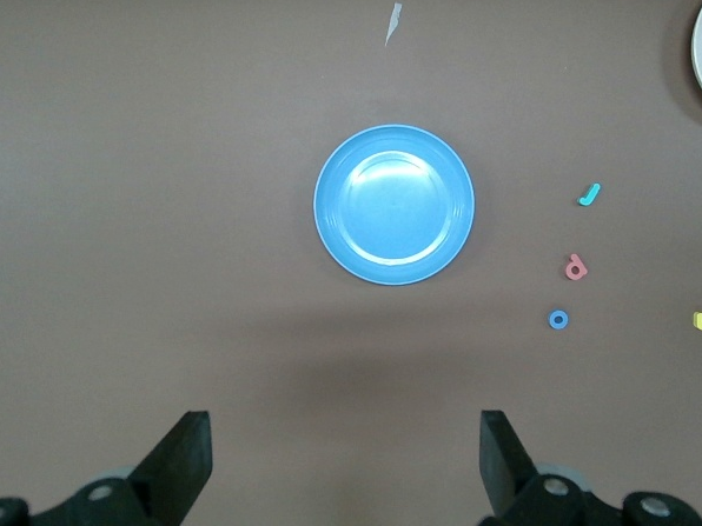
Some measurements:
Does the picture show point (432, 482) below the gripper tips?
Yes.

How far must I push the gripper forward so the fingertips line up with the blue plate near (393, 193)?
It's 42.8 centimeters.

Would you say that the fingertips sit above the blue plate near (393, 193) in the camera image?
No.

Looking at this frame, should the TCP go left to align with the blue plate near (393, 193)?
no

